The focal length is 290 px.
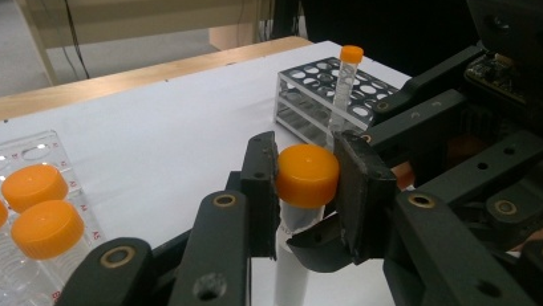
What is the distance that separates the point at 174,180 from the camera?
29.3 cm

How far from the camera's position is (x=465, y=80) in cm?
12.3

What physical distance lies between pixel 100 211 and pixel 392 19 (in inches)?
47.76

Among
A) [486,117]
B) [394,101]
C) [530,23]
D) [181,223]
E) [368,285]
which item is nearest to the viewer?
[530,23]

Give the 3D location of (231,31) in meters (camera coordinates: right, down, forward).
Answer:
(-0.257, -0.788, 1.856)

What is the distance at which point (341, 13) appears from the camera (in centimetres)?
132.1

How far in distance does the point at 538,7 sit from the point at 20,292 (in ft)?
0.775

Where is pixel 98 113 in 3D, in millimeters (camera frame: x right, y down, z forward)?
(-220, -51, 368)

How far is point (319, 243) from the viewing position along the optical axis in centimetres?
10.2

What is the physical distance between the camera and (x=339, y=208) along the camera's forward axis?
0.094m

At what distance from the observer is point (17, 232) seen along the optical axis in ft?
0.348

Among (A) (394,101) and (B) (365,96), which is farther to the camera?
(B) (365,96)

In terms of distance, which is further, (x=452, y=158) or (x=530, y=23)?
(x=452, y=158)

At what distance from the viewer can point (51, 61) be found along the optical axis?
1.345m

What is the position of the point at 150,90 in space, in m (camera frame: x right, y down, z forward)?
(-0.176, -0.091, 0.421)

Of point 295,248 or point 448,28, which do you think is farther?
point 448,28

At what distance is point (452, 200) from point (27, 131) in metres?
0.412

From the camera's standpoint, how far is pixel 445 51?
3.249 ft

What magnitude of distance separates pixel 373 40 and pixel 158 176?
3.939ft

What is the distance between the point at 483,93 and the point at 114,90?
476 mm

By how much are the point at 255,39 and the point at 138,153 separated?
66.94 inches

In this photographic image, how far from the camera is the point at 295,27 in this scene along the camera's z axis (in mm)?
1558

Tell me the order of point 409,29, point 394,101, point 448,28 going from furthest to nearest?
point 409,29
point 448,28
point 394,101
